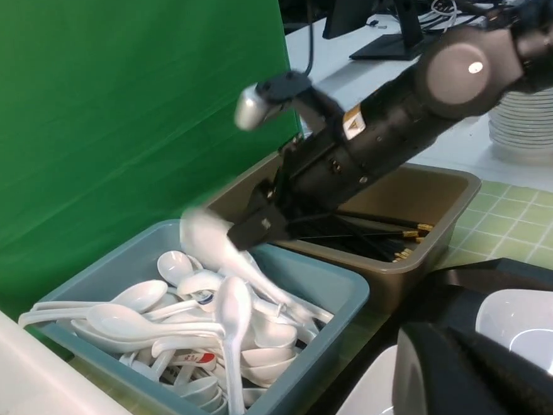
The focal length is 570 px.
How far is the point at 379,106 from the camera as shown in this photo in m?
0.423

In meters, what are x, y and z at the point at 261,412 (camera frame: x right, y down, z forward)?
(-0.012, 0.160, 0.442)

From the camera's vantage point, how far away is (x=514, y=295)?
0.624 metres

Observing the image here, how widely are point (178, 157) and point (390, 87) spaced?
0.394 metres

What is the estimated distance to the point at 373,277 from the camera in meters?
0.609

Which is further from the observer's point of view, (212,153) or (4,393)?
(212,153)

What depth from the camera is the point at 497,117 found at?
3.129 feet

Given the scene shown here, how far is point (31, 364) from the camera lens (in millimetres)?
442

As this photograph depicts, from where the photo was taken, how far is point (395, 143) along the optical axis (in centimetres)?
42.3

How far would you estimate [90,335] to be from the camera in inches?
22.32

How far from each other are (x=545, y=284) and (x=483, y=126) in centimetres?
50.9

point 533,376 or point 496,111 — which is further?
point 496,111

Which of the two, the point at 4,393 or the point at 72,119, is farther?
the point at 72,119

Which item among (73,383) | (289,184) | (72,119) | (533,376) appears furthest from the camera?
(72,119)

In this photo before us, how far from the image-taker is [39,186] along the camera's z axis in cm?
60.9

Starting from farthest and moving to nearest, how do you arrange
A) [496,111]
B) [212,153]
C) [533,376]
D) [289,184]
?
[496,111] > [212,153] > [289,184] > [533,376]

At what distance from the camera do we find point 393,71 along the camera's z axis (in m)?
1.448

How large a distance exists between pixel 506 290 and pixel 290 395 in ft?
0.913

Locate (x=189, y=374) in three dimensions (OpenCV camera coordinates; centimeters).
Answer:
(-8.6, 16.6, 56.0)

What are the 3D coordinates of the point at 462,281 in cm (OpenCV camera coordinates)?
(21.7, 8.7, 68.9)

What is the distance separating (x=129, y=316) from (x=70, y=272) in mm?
121

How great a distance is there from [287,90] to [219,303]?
235 millimetres

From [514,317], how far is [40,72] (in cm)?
55.3
